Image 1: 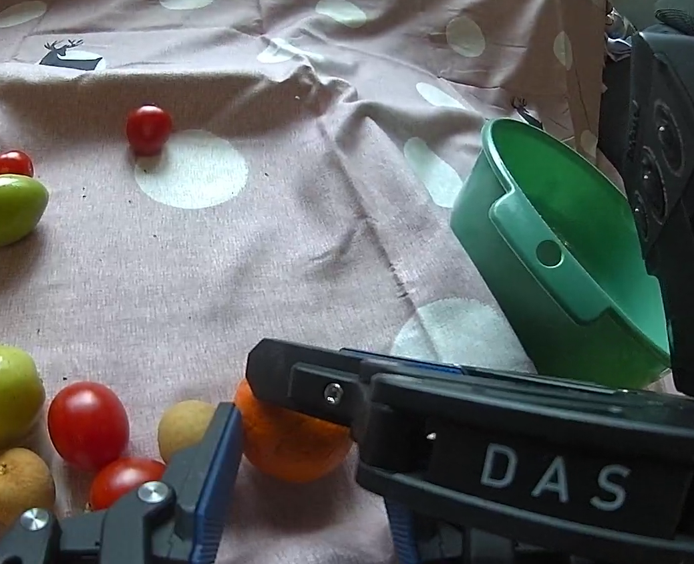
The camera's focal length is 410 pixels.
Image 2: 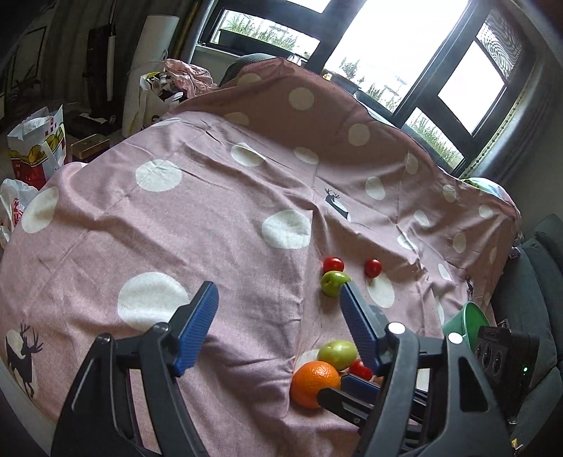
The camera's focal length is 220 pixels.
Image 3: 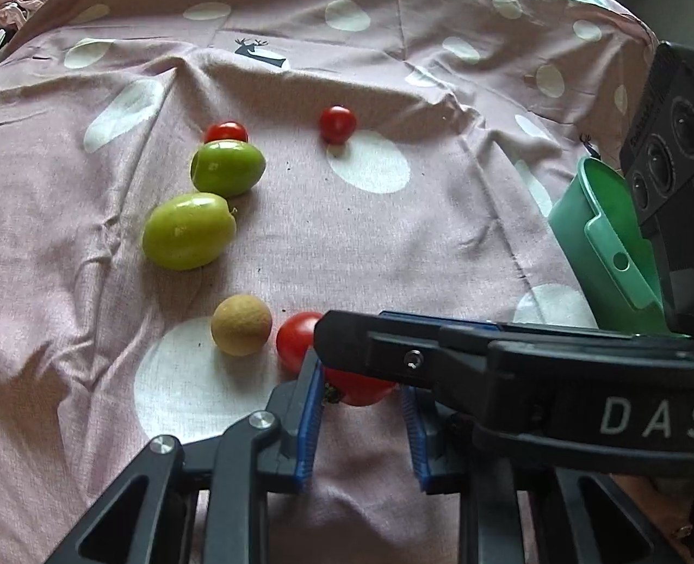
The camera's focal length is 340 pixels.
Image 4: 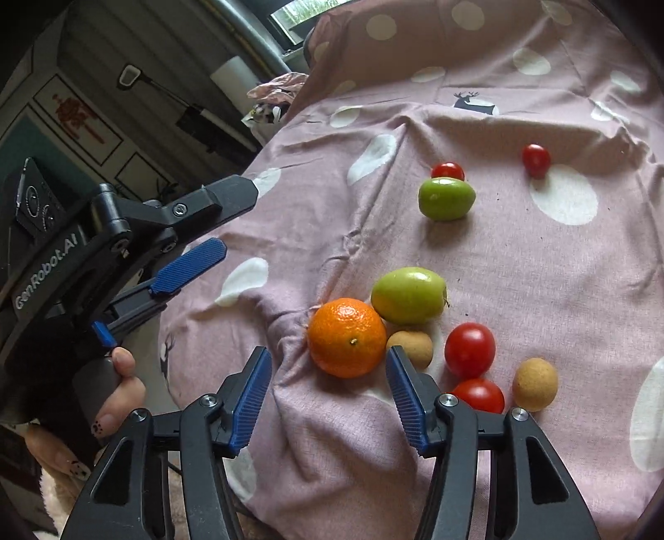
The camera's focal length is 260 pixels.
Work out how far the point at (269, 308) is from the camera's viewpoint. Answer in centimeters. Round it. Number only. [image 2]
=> 19
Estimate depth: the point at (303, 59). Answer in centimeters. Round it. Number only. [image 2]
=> 91
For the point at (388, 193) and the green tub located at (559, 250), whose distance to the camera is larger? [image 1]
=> point at (388, 193)
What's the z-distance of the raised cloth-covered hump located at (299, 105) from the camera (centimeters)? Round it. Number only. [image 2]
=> 50
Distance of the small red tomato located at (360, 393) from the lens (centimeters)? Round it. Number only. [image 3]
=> 11
